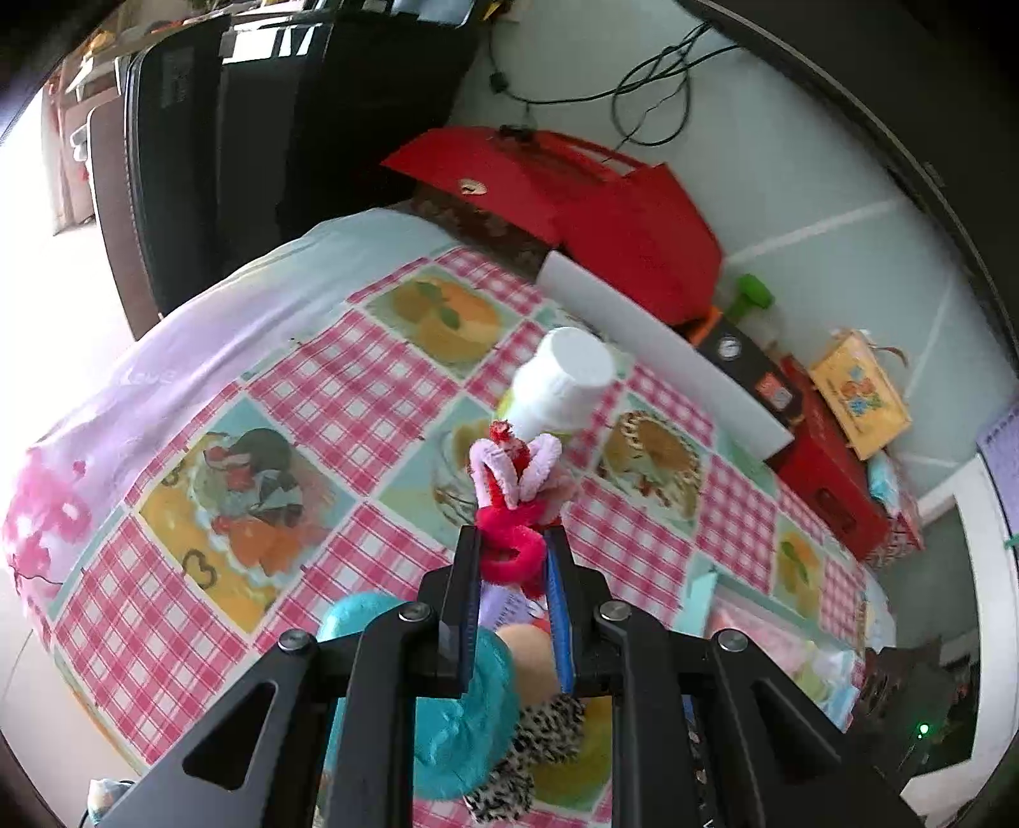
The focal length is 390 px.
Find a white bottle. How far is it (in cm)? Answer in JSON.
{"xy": [553, 395], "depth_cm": 23.2}
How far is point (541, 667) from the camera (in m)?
0.177
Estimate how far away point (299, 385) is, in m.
0.255
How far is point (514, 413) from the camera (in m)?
0.260
